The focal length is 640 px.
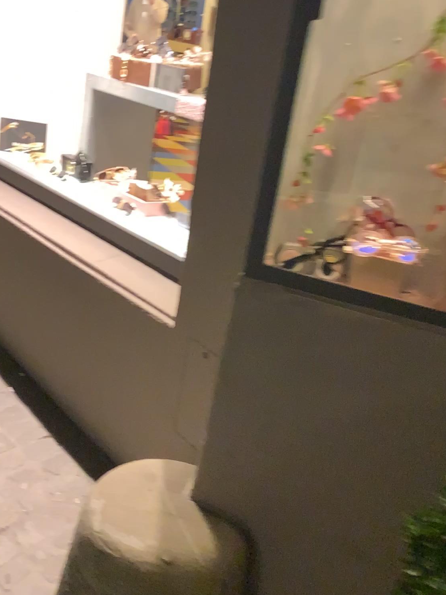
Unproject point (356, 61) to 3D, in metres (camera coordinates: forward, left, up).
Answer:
(1.15, -0.24, 0.42)

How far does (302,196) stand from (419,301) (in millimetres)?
314

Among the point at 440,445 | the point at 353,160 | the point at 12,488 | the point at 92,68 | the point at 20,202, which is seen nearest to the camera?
the point at 440,445

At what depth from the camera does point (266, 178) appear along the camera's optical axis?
1.24m

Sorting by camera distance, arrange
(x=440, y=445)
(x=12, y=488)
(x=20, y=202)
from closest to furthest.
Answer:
(x=440, y=445) < (x=12, y=488) < (x=20, y=202)

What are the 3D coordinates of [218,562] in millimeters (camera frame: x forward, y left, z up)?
(1227, 8, -512)

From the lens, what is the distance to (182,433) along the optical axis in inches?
67.6

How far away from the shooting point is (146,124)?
2.83 metres

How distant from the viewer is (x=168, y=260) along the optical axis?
74.5 inches

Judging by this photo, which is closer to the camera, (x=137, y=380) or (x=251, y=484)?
(x=251, y=484)

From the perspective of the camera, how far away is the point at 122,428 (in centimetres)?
192

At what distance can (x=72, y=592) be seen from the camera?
127 centimetres

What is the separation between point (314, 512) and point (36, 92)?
2414 millimetres

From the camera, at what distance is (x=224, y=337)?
1233mm

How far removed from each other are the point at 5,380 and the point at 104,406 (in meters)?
0.52

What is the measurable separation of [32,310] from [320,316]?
1451 mm

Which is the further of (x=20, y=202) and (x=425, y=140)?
(x=20, y=202)

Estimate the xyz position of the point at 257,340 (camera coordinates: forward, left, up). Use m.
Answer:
(1.20, -0.07, -0.08)

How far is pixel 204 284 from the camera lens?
5.13ft

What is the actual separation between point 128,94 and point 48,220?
0.67 metres

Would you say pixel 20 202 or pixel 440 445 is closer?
pixel 440 445

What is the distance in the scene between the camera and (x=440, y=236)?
113cm

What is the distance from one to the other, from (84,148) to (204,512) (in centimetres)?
215
